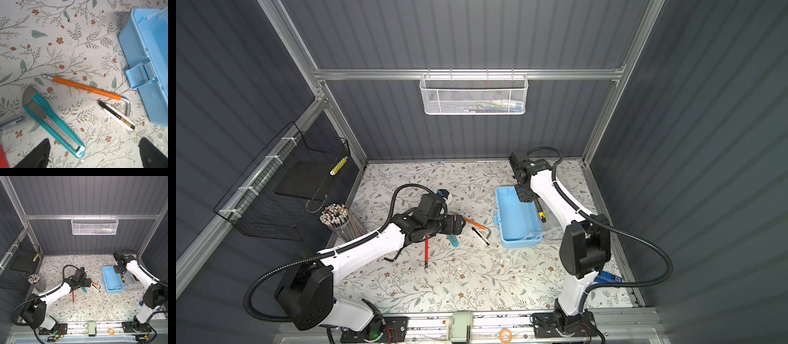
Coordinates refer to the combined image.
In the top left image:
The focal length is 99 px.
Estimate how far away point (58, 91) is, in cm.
20.8
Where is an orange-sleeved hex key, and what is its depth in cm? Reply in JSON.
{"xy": [84, 88], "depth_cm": 21.5}
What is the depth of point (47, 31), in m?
0.225
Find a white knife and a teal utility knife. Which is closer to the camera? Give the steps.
White knife: pixel (116, 116), depth ≈ 22.7 cm
Teal utility knife: pixel (53, 121), depth ≈ 19.5 cm
Comparison: 19.5 < 22.7
Closer to the camera: teal utility knife
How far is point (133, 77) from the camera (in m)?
0.248
